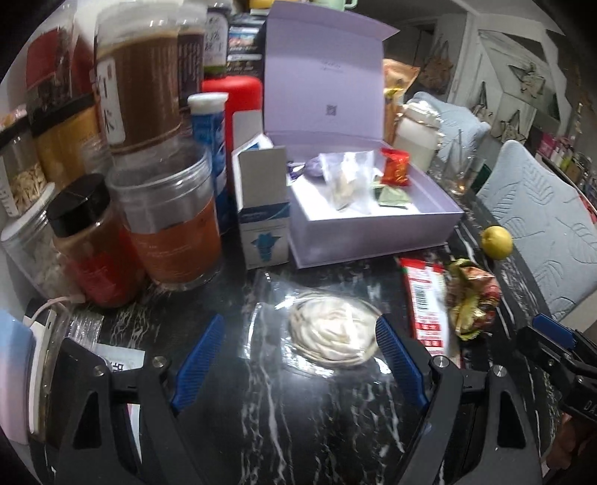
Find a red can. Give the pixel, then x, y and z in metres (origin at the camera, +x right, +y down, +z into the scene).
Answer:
(239, 101), at (-0.061, -0.158, 0.197)

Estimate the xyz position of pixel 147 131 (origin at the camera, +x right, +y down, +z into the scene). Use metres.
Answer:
(-0.095, -0.077, 0.108)

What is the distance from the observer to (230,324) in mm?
175

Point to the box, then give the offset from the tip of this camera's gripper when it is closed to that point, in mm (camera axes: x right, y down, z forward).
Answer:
(373, 239), offset (77, -48, 92)

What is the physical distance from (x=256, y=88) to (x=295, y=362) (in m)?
0.276

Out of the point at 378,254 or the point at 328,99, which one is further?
the point at 328,99

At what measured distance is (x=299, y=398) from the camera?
0.141 metres

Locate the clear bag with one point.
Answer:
[332,332]

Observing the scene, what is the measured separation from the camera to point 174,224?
0.139 metres

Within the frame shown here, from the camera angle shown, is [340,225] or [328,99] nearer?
[340,225]

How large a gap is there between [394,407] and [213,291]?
18.2cm

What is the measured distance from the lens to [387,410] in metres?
0.135

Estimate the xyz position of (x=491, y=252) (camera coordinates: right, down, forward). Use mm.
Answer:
(301, 0, 260)

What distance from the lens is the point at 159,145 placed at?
121 mm

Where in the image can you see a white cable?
[60,300]

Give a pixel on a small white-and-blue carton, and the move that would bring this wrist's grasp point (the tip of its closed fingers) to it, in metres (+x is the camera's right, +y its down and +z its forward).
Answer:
(263, 213), offset (-0.025, -0.064, 0.040)

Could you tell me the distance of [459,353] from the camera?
169 millimetres

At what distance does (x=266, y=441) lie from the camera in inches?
4.55

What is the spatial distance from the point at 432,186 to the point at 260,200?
0.265 meters

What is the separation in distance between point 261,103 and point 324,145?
16.2 cm

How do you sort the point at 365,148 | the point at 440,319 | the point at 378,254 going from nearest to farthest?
the point at 440,319 → the point at 378,254 → the point at 365,148

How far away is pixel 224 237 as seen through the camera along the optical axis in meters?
0.239
